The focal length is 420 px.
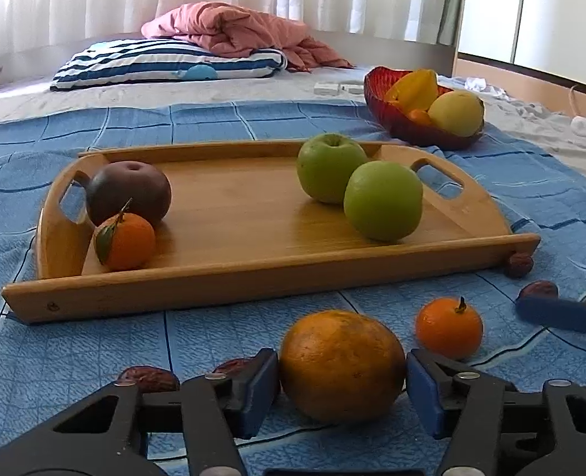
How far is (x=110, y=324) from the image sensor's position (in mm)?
215

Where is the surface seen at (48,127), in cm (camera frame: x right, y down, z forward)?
(-39.7, -17.8, 56.6)

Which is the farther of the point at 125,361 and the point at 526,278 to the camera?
the point at 526,278

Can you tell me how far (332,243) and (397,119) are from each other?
375mm

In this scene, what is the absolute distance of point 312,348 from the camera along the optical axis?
145 millimetres

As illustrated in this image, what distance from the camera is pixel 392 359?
0.470 feet

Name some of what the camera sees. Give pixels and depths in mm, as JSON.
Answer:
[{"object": "dark brown fruit", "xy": [128, 193], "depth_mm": 270}, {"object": "pink blanket", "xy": [236, 29], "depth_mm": 1109}, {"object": "red bowl", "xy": [402, 120], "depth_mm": 595}, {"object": "wooden tray", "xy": [258, 240], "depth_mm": 297}, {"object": "large orange", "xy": [342, 365], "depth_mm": 139}, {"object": "small tangerine", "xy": [125, 241], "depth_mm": 240}]

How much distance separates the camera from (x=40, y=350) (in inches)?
7.44

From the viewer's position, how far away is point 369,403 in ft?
0.46

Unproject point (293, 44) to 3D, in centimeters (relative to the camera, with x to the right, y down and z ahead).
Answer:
(-1.5, -71.4, 141.7)

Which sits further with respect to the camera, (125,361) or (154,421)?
(125,361)

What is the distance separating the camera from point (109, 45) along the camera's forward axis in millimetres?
1174

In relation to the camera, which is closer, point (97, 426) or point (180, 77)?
point (97, 426)

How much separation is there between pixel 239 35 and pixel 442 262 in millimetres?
1082

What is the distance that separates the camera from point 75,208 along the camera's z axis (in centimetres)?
31.6

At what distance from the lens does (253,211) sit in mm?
335

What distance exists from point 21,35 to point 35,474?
1.86 m

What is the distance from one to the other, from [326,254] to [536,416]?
172mm
